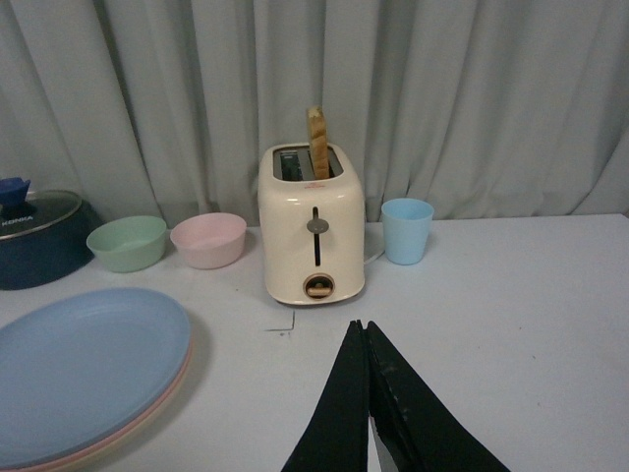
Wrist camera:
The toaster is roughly 12.6 cm across.
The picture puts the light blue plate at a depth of 43.5 cm.
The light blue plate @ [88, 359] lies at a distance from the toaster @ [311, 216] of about 29.6 cm.
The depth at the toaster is 44.2 cm.
